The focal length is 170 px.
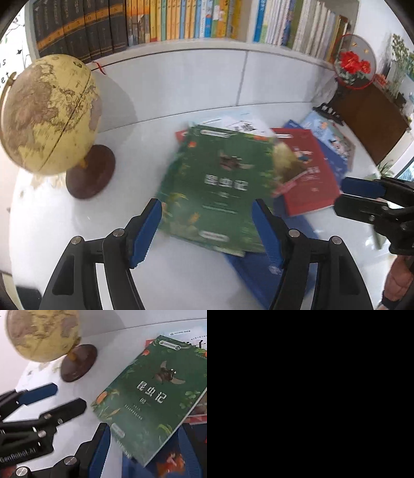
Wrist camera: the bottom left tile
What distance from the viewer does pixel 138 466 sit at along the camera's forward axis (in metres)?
0.258

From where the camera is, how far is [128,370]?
35.3 cm

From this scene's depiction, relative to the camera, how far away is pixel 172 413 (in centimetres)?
24.1

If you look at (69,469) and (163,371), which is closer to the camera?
(69,469)

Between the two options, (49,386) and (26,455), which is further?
(49,386)

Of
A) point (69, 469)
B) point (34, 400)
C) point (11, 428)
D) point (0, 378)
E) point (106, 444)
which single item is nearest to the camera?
point (69, 469)

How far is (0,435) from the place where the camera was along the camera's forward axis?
4.82 inches

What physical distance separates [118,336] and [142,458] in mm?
358

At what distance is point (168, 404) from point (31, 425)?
0.198m

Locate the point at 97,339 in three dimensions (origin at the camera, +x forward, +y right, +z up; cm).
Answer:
(52.8, -2.4, 17.1)

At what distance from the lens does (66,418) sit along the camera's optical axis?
0.166 meters

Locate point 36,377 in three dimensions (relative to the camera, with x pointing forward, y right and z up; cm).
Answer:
(62.2, -25.9, 5.8)

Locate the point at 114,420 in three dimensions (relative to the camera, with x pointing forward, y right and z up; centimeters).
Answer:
(30.6, 1.9, -4.8)

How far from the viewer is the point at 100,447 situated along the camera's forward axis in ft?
0.306

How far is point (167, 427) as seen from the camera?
0.771 feet

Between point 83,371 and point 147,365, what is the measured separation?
0.196m

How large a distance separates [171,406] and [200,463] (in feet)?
0.626

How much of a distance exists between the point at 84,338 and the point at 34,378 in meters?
0.250

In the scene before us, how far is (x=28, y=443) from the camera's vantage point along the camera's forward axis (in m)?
0.121

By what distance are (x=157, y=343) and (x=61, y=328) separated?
8.24 inches

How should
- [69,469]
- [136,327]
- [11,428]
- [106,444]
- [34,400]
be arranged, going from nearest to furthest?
[69,469] < [106,444] < [11,428] < [34,400] < [136,327]

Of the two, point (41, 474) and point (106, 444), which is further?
point (106, 444)

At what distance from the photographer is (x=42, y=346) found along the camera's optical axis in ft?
1.134
